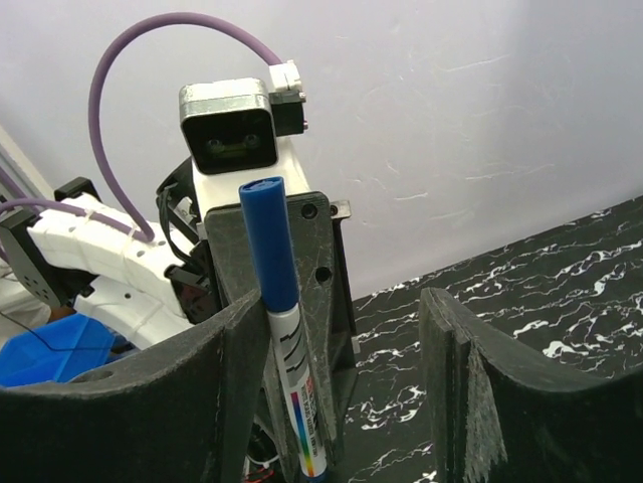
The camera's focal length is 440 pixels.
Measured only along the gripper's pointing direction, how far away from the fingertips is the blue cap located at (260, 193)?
0.6 centimetres
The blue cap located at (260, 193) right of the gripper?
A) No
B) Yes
A
